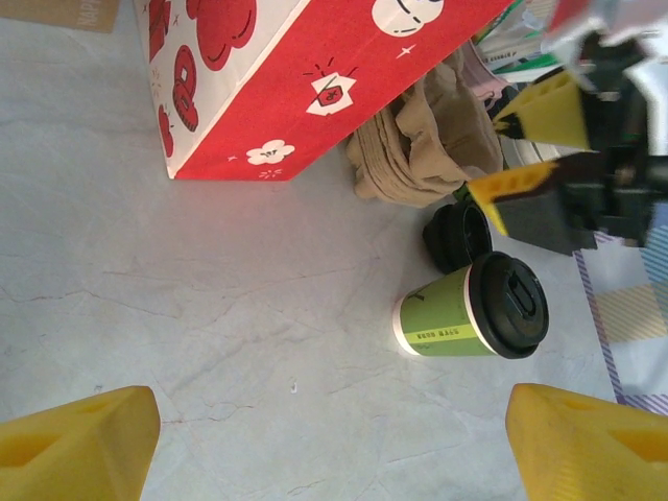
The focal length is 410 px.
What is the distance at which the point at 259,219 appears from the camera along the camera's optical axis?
34.8cm

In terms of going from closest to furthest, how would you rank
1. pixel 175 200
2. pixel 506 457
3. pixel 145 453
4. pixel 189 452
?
pixel 145 453 → pixel 189 452 → pixel 175 200 → pixel 506 457

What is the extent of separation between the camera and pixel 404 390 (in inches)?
15.19

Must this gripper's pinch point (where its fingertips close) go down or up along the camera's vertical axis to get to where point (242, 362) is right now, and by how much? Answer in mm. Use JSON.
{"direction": "down", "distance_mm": 46}

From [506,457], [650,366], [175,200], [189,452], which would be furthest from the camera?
[650,366]

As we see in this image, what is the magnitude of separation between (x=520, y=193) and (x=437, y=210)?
24.0cm

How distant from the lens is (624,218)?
0.20 m

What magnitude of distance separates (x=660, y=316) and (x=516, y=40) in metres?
0.55

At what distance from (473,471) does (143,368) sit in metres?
0.34

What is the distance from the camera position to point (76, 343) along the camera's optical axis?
243 mm

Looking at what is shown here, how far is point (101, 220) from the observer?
27.2 cm

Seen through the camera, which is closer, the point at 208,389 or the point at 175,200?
the point at 208,389

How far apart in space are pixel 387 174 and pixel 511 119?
116mm

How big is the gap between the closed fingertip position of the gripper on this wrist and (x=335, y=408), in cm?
26.1

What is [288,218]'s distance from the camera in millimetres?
365

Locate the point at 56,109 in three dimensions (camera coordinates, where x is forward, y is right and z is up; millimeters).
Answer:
(276, -185, 97)

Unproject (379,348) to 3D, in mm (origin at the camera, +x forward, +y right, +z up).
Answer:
(383, 48, -90)

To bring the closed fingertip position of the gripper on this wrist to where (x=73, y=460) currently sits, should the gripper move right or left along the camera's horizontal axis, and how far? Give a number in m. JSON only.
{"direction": "left", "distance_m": 0.041}

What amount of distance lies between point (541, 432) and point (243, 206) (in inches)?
11.60

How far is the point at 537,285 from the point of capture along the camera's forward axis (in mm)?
344

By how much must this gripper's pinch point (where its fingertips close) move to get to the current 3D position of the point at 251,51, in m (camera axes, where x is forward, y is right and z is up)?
(0.113, -0.040, 0.136)

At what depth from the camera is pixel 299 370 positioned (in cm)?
32.7

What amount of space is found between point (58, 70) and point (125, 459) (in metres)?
0.30

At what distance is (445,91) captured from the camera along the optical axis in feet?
1.16

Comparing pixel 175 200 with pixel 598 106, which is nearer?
pixel 598 106

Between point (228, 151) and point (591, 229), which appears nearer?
point (591, 229)

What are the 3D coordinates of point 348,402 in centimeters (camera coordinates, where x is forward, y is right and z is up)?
(34.5, 1.7, -12.7)
